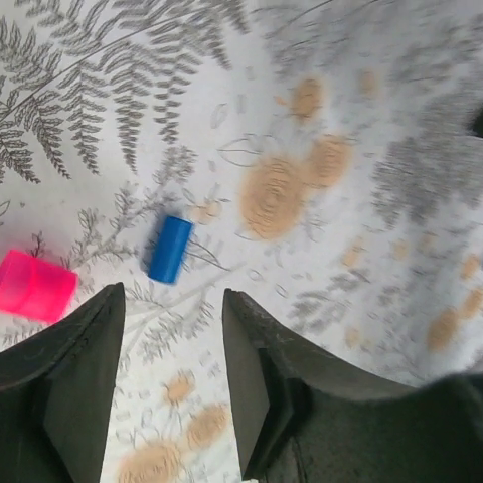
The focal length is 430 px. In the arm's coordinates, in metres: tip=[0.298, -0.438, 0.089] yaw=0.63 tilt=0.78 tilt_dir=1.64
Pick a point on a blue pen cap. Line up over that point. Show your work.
Blue pen cap: at (164, 267)
Where the gripper would land: (109, 257)
Error right in the image: about 0.024 m
Error up in the image: about -0.005 m
Image right, in the arm's axes = (cos(yaw), sin(yaw)) = (cos(0.63), sin(0.63)) = (0.808, 0.589)
Image up, in the arm's axes = (-sin(yaw), cos(yaw)) = (-0.589, 0.808)
Move = error right * image right + error up * image up = 0.024 * (0.808, 0.589) + (-0.005) * (-0.589, 0.808) = (0.022, 0.010) m
Target = tip + move = (0.298, -0.438) + (0.022, 0.010) = (0.320, -0.428) m
Length of the move = sqrt(0.022^2 + 0.010^2) = 0.024 m
Lined up to begin with (within 0.02 m)? 0.024 >= 0.02, so no
